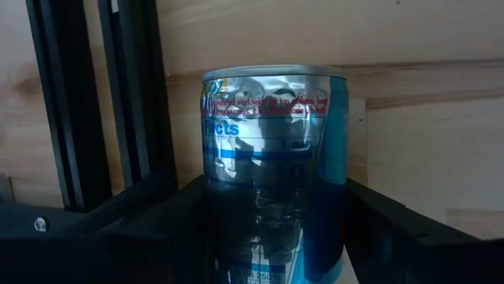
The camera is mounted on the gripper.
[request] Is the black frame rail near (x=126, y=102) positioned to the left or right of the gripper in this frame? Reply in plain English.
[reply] To center on the black frame rail near (x=126, y=102), the arm must translate left.
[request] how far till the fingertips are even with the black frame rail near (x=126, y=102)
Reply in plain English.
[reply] The approach-axis offset between the TCP and the black frame rail near (x=126, y=102) is 3.0 centimeters.
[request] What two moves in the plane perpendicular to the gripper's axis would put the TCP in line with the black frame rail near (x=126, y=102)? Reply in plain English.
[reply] The sideways and vertical offset from the gripper's axis to the black frame rail near (x=126, y=102) is 7.4 centimeters left and 3.1 centimeters up.
